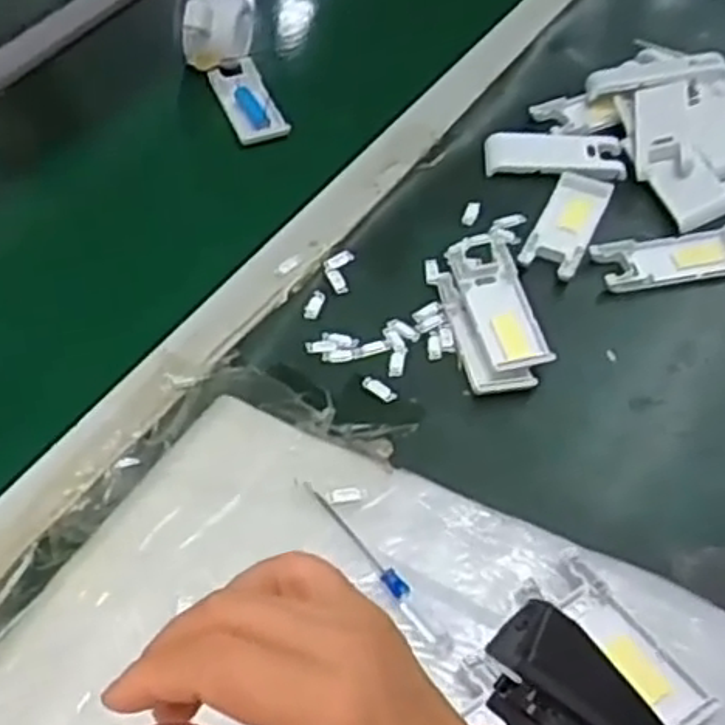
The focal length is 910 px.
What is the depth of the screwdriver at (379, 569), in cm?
50.0
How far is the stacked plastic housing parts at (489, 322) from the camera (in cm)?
61.5
